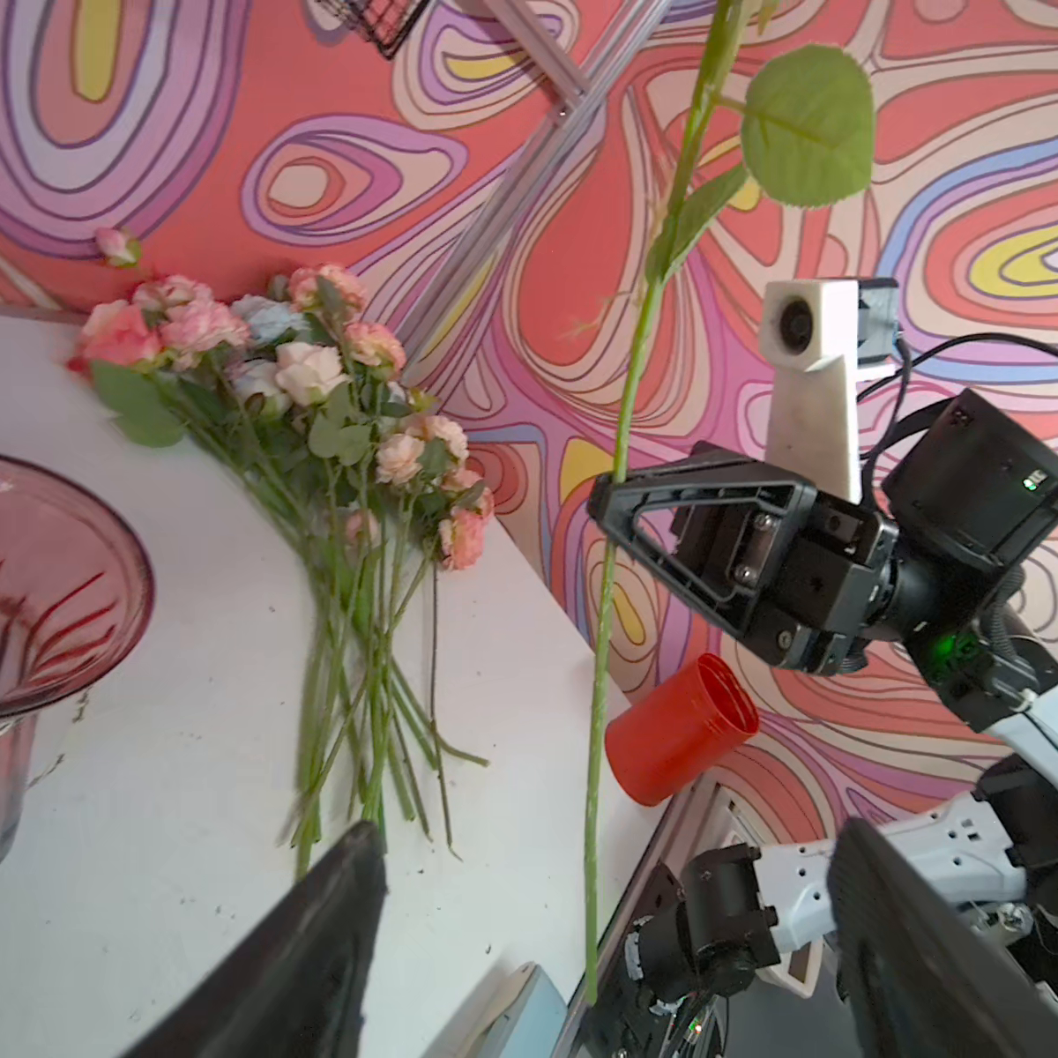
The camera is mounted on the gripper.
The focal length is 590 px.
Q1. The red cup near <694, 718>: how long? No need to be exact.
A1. 182 mm

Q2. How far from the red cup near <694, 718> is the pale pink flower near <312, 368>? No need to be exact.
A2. 518 mm

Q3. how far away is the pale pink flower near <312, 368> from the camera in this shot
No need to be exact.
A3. 586 mm

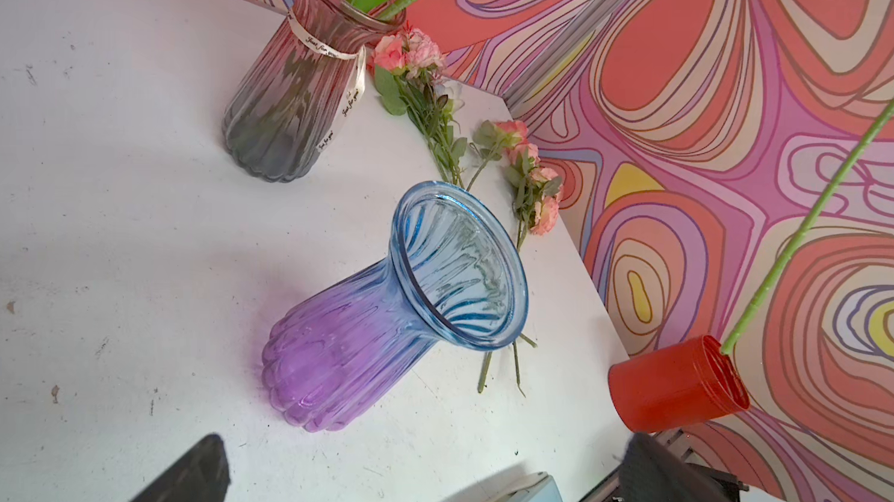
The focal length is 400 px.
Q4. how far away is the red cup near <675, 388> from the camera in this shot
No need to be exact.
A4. 578 mm

